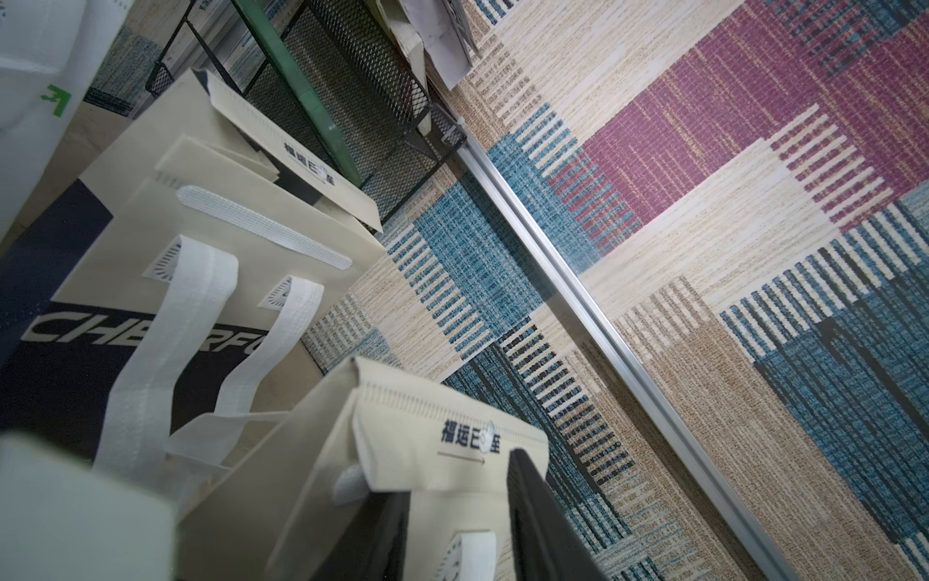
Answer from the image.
**What's the left-right and up-down distance between where the gripper is pointing and the beige bag @ <382, 426>?
A) left: 1 in, down: 1 in
B) left: 1 in, up: 1 in**
B

